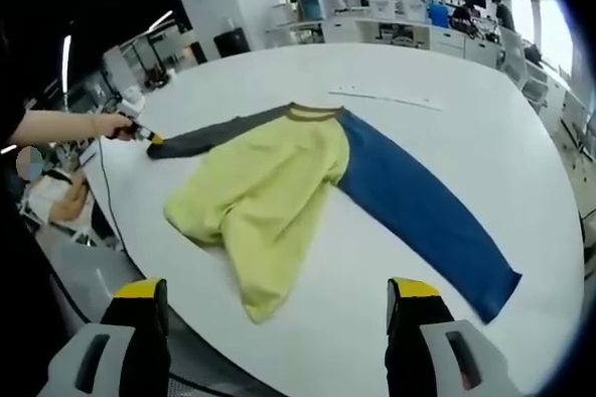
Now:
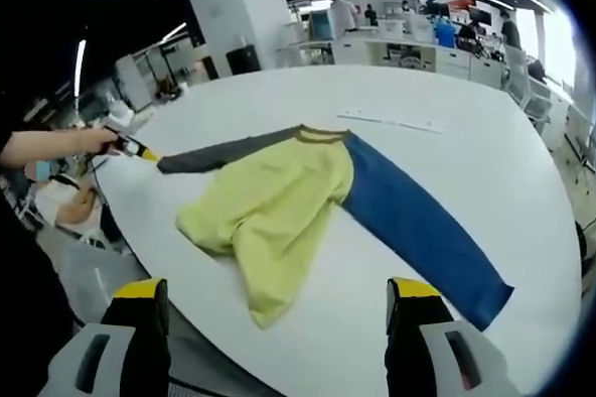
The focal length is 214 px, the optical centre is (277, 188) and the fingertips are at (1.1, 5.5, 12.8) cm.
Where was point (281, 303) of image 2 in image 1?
[276, 296]
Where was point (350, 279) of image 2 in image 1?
[349, 266]
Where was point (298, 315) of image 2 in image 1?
[295, 307]
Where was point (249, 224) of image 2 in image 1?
[238, 210]
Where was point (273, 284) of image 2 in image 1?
[266, 275]
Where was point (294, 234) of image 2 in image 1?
[288, 218]
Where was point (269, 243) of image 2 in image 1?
[260, 229]
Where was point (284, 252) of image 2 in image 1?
[277, 238]
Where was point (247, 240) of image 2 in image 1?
[236, 227]
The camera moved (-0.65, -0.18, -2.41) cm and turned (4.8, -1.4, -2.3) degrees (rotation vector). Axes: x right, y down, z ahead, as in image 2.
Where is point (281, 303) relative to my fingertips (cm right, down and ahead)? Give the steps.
Same point in image 1: (276, 296)
Lens distortion: too large to triangulate
Depth by eye ≈ 23.9 cm
Right of the camera ≈ 0.6 cm
Down from the camera ≈ 14.3 cm
Offset = (right, down, depth) - fingertips = (0.6, 14.3, 23.9) - (1.1, 5.5, 12.8) = (-0.5, 8.8, 11.1) cm
If I closed now, would that point be between the fingertips? no
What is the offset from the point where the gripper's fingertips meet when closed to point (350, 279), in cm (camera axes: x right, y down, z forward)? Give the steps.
Same point in image 1: (349, 266)
Lens distortion: too large to triangulate
Depth by eye ≈ 24.0 cm
Right of the camera ≈ 9.2 cm
Down from the camera ≈ 11.4 cm
Offset = (right, down, depth) - fingertips = (9.2, 11.4, 24.0) - (1.1, 5.5, 12.8) = (8.1, 5.9, 11.2) cm
If I closed now, would that point be between the fingertips? no
